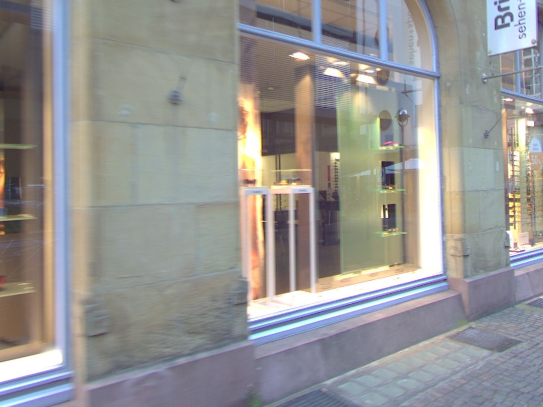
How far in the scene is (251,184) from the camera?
11.9ft

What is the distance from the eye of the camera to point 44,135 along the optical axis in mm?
2686

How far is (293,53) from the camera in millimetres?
4079

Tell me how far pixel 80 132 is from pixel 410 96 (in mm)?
3833

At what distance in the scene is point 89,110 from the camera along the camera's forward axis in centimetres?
251

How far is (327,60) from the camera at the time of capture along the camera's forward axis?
14.2ft

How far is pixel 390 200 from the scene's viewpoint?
553 centimetres

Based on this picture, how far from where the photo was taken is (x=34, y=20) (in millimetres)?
2676

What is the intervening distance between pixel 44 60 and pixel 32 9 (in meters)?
0.28

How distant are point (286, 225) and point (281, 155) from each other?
8.54 feet

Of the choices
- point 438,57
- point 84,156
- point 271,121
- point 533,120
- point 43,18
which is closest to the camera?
point 84,156

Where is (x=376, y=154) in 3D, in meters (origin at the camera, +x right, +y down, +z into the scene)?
(1.14, -0.52, 5.26)

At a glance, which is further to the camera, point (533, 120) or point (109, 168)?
point (533, 120)

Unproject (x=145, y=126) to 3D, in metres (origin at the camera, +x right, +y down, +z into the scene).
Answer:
(-0.73, -0.43, 2.71)

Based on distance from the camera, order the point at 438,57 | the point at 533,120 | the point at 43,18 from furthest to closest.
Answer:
the point at 533,120 → the point at 438,57 → the point at 43,18

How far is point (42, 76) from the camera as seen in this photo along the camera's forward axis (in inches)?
107

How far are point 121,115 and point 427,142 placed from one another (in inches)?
148

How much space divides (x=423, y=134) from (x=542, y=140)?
2697mm

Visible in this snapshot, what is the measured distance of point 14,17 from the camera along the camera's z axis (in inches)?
106

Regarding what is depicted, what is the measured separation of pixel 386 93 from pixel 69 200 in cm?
390

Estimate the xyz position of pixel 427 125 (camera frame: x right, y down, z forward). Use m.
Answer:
(1.72, -0.84, 5.37)

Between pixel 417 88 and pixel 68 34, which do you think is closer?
pixel 68 34

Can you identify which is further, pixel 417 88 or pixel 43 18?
pixel 417 88
